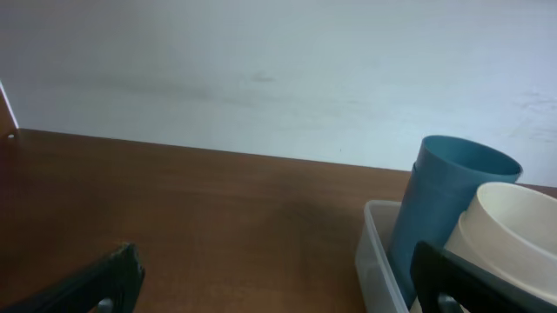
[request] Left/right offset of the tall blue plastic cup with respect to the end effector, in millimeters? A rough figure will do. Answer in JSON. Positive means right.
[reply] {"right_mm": 156}
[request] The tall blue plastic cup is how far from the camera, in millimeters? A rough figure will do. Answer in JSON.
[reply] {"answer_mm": 297}
